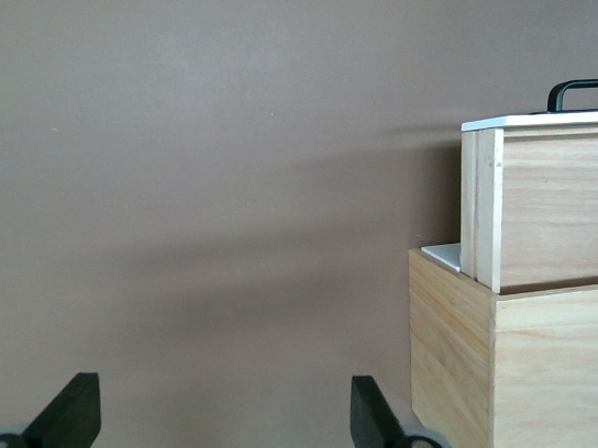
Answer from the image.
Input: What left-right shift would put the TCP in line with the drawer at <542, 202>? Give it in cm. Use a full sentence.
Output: The sideways correction needed to align the end effector with the drawer at <542, 202> is 31 cm to the right.
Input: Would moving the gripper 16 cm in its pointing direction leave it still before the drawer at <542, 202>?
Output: yes
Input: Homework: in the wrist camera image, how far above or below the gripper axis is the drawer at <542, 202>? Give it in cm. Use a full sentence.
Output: From the hand camera's perspective, the drawer at <542, 202> is offset from the gripper centerline by 6 cm up.
